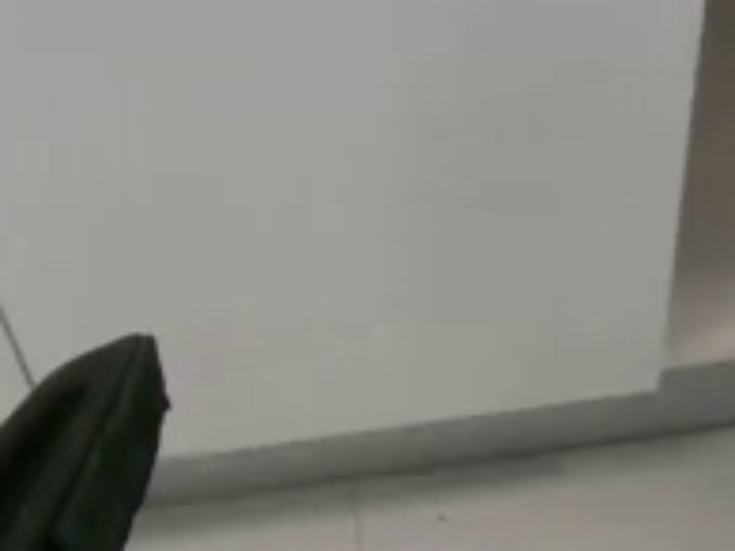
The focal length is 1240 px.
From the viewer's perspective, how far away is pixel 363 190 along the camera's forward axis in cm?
65.0

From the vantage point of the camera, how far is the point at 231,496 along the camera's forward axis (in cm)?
85.9

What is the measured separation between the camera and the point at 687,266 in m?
0.83

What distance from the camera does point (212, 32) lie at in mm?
584

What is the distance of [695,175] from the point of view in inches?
35.19

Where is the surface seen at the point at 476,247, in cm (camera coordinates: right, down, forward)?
(6.1, -1.4, 67.9)

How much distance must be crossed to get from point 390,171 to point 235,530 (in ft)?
1.02

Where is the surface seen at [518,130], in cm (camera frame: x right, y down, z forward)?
(7.7, -7.1, 63.4)

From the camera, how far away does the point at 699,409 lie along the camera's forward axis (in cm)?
85.9

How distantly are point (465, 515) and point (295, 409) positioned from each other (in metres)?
0.16

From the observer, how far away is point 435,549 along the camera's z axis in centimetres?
81.3

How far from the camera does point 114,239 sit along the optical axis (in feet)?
2.15

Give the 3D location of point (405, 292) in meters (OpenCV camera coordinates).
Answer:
(0.023, 0.011, 0.697)

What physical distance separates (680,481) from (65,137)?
0.46 m

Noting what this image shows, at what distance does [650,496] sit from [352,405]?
0.23 m

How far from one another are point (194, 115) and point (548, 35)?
0.17 meters

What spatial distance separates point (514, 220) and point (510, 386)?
13.0 cm

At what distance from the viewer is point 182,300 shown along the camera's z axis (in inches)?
26.93
